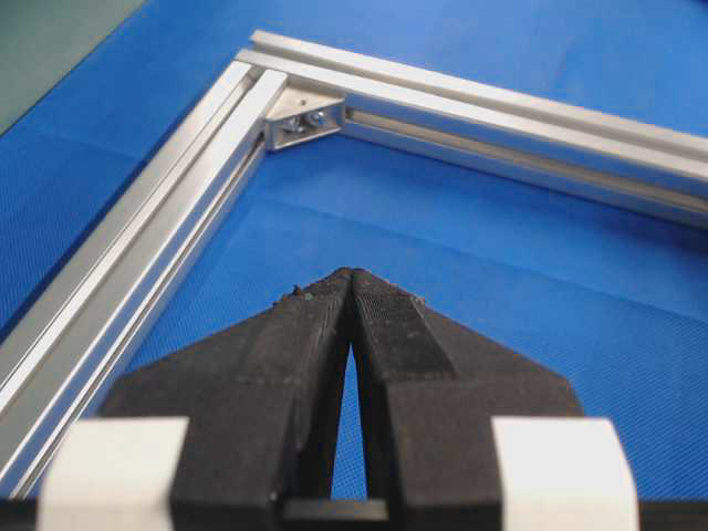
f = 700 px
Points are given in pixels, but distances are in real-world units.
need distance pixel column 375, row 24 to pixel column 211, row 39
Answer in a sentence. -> As the crow flies, pixel column 375, row 24 to pixel column 211, row 39 is 9.8 cm.
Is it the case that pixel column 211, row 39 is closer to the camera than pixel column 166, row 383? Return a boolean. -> false
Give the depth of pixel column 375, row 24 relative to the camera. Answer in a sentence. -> Pixel column 375, row 24 lies at roughly 42.4 cm from the camera.
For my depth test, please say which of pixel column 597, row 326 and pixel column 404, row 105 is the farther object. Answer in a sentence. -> Of pixel column 597, row 326 and pixel column 404, row 105, the one with the larger depth is pixel column 404, row 105.
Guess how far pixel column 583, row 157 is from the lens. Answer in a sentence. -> From where the picture was taken, pixel column 583, row 157 is about 31.7 cm away.
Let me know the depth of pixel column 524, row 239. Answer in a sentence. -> The image puts pixel column 524, row 239 at a depth of 31.2 cm.
